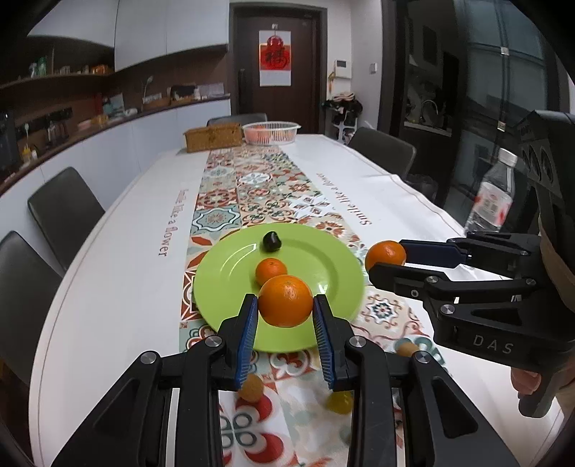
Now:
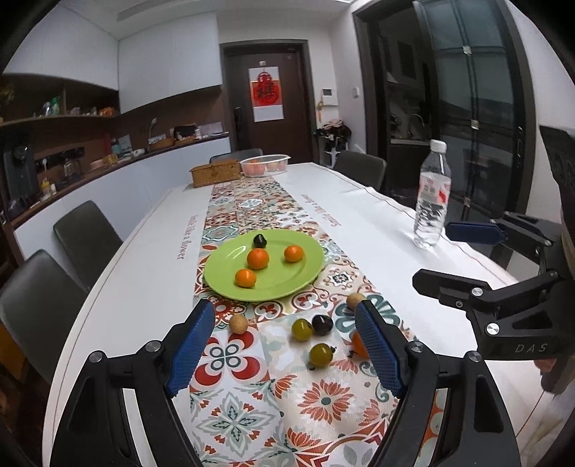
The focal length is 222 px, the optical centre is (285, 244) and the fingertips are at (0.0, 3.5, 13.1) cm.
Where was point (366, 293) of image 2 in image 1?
[412, 336]
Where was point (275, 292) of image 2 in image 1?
[302, 337]
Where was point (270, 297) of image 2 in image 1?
[295, 346]
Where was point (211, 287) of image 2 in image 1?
[203, 314]
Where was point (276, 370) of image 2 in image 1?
[307, 452]
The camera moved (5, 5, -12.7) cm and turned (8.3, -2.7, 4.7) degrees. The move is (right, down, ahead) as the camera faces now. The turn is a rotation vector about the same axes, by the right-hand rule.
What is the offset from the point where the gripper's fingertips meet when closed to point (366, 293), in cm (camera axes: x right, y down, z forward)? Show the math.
In image 1: (412, 336)
Lens distortion: too large to triangulate
Estimated depth ≈ 31.9 cm
Right of the camera ≈ 12.5 cm
Down from the camera ≈ 7.6 cm
From the fingertips = (right, down, depth) - fingertips = (12.5, 7.6, 31.9) - (0.0, 3.5, 13.1) = (12.5, 4.1, 18.8) cm
Between the fingers? no
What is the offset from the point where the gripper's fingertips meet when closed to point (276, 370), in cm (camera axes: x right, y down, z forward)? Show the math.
In image 1: (307, 452)
Lens distortion: too large to triangulate
Estimated depth ≈ 22.6 cm
Right of the camera ≈ -0.9 cm
Down from the camera ≈ 14.6 cm
From the fingertips = (right, down, depth) - fingertips = (-0.9, 14.6, 22.6) - (0.0, 3.5, 13.1) = (-0.9, 11.1, 9.5) cm
Between the fingers? no
